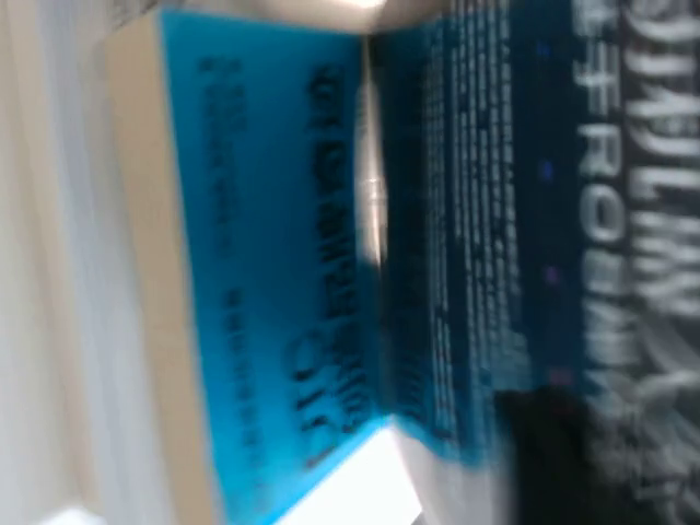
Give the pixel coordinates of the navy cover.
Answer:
(524, 218)

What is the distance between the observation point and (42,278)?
251 mm

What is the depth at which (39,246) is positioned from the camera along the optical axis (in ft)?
0.822

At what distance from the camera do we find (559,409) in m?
0.102
